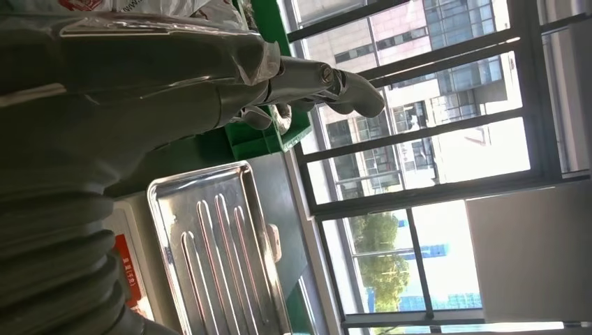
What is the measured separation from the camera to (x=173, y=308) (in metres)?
0.31
